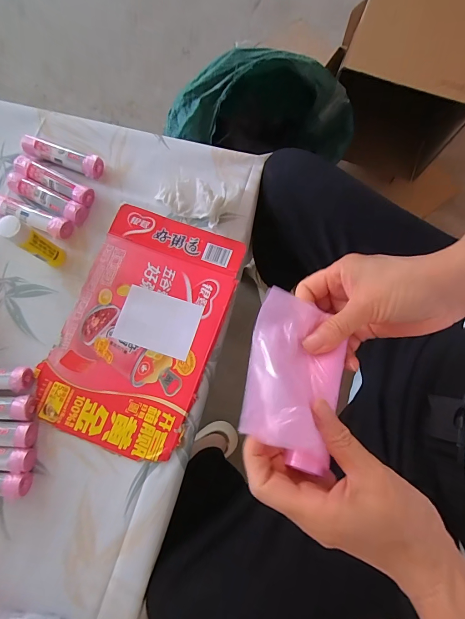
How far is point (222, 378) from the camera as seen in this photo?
0.884 metres

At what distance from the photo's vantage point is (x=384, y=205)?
1.492 ft

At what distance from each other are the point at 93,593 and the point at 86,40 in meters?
1.568

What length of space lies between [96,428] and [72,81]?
1034 mm

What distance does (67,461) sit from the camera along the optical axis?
428mm

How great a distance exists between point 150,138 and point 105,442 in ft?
1.443

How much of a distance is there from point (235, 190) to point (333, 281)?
279 millimetres

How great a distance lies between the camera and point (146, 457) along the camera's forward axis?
16.69 inches

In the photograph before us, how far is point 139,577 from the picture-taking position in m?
0.399

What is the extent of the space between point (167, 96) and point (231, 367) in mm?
874

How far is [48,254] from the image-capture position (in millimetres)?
444

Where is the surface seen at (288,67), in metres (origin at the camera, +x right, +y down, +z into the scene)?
(0.091, -0.398, 0.554)

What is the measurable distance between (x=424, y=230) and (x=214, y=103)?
15.60 inches

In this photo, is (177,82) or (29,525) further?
(177,82)

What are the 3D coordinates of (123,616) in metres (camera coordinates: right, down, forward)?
(-0.126, 0.353, 0.388)

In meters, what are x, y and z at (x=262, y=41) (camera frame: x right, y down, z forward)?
(0.093, -0.826, 1.042)

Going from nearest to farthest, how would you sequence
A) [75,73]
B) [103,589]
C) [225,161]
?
[103,589]
[225,161]
[75,73]

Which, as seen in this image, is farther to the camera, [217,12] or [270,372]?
[217,12]

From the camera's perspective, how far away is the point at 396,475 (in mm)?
215

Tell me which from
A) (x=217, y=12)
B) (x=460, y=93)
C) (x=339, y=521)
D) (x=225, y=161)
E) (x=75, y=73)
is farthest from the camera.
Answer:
(x=217, y=12)

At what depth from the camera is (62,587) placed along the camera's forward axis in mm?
389

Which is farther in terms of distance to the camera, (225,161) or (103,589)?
(225,161)

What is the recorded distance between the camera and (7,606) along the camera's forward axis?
1.260ft
